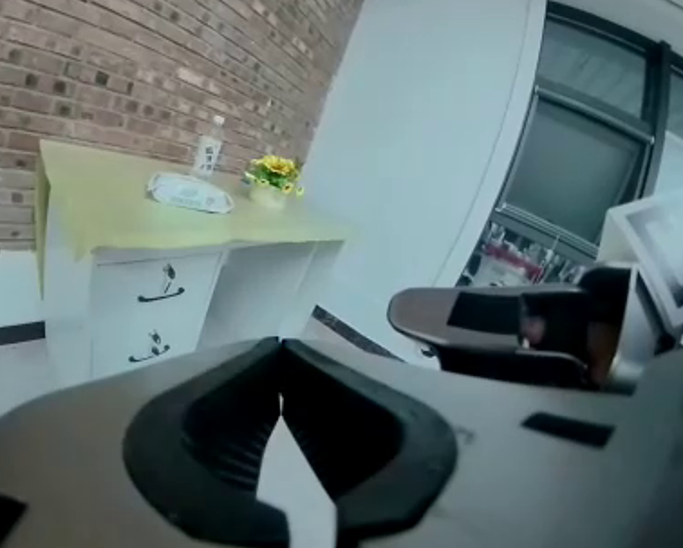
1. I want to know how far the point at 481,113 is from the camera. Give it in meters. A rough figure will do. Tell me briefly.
From where the picture was taken, the point at 481,113 is about 1.30m away.
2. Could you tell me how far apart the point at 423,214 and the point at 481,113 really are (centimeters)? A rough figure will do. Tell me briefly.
A straight line from the point at 423,214 to the point at 481,113 would be 64cm long.
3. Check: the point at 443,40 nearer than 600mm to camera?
No.
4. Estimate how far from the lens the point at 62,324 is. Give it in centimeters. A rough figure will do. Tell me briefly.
The z-distance from the camera to the point at 62,324 is 50cm.
